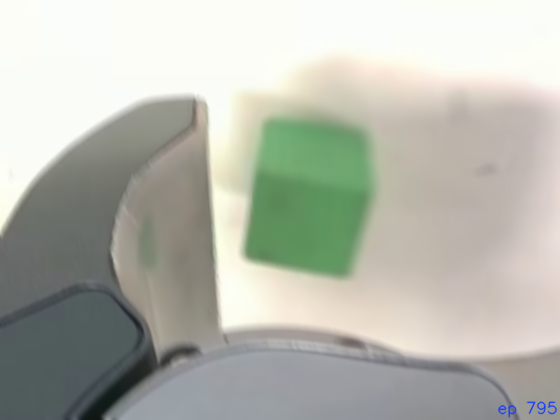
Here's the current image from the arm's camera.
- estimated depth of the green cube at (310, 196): 19.6 cm
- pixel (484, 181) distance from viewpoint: 23.3 cm
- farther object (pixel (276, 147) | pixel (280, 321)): pixel (280, 321)
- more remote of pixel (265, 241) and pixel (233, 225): pixel (233, 225)
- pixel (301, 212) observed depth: 20.0 cm
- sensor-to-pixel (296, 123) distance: 22.1 cm
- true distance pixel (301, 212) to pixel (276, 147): 2.5 cm
